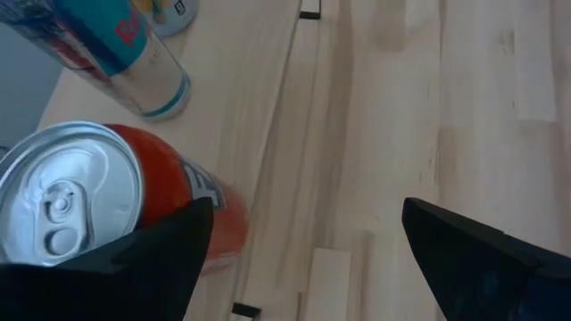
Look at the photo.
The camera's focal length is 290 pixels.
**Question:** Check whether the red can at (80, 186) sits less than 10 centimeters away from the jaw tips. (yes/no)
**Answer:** Yes

